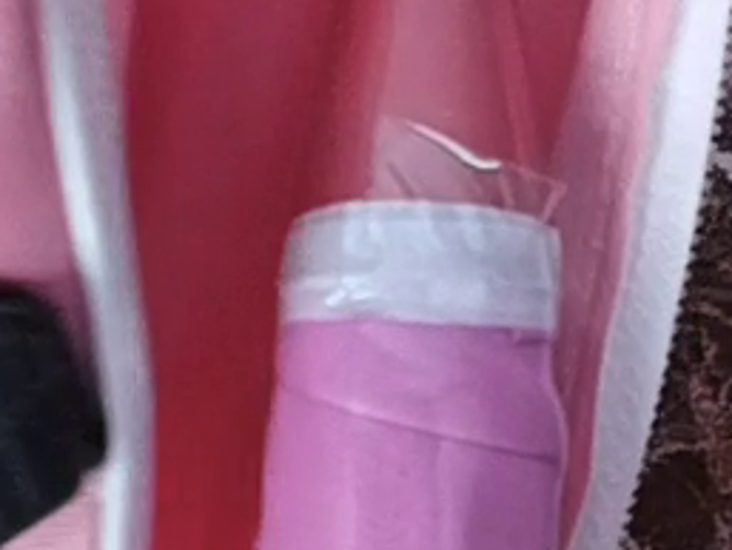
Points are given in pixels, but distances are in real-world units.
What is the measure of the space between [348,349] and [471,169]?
0.02m

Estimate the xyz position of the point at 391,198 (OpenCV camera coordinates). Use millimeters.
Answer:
(2, -6, 74)

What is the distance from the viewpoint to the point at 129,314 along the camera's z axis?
0.07 metres

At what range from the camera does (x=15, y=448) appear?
0.204 feet

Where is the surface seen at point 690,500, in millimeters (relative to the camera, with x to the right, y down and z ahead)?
(47, 32, 133)

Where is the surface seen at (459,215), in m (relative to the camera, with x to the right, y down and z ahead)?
(0.007, -0.005, 0.073)

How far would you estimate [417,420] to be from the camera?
0.233 feet

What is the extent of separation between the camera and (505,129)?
0.251 ft

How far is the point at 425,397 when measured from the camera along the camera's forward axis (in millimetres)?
71

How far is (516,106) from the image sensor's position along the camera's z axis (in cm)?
7.8

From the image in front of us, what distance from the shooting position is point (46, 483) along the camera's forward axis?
0.06 meters

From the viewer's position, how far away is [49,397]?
0.206 ft

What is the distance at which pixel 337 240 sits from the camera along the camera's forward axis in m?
0.07
